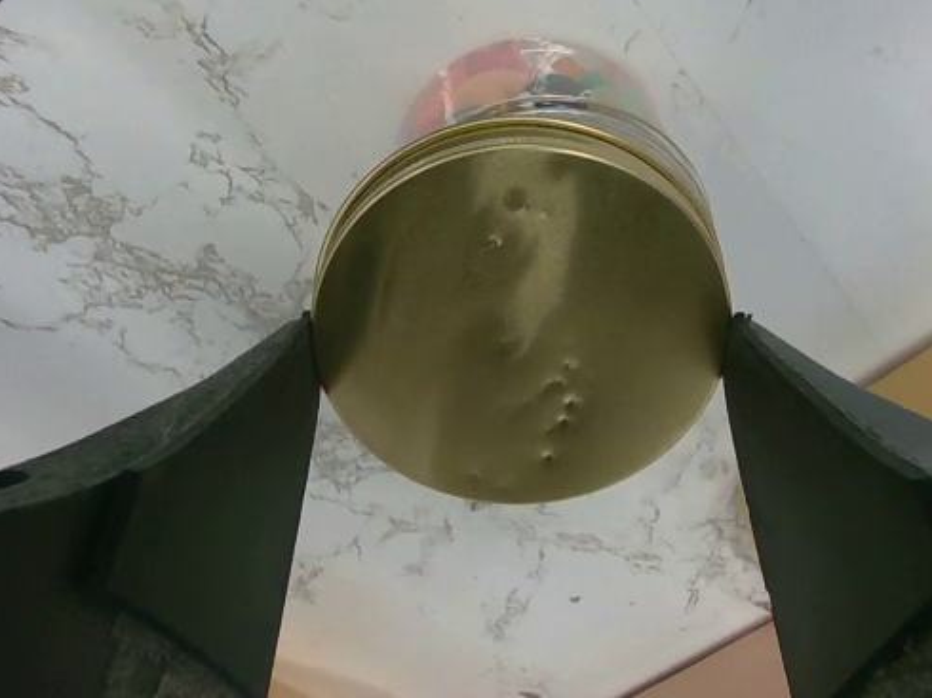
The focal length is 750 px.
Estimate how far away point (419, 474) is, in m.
0.155
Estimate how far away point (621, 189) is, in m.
0.132
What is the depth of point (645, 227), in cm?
13.5
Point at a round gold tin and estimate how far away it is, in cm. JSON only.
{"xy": [524, 312], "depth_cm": 14.0}
